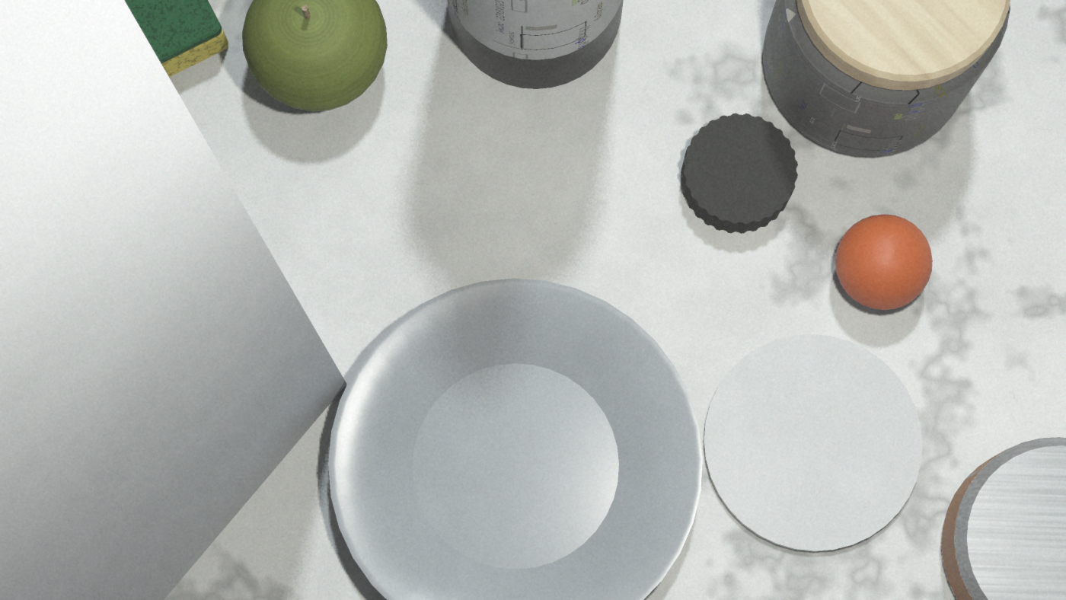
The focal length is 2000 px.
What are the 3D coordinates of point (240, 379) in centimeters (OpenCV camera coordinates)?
(-9.9, 2.7, 67.7)

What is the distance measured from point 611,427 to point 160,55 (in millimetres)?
246

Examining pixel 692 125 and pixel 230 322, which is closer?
pixel 230 322

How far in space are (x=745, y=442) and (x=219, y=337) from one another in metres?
0.288

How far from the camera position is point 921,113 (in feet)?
2.614

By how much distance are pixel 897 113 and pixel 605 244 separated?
0.138 m

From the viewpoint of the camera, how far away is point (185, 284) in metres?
0.548

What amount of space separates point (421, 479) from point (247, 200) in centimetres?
14.3

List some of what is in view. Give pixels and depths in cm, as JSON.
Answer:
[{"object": "cap", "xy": [738, 173], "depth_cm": 84.1}, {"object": "ball", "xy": [883, 262], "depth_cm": 81.1}]

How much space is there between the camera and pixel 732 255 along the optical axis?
2.796 ft

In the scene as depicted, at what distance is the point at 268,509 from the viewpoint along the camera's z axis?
83.1cm

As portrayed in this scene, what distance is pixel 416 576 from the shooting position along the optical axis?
812mm

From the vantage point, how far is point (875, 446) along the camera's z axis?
2.728 ft

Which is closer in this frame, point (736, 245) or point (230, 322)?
point (230, 322)

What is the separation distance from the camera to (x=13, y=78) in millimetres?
369

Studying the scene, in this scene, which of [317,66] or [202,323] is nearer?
[202,323]

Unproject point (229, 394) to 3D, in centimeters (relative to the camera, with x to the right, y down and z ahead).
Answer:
(-10.3, 3.2, 67.8)

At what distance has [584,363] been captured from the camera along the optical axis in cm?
83.5
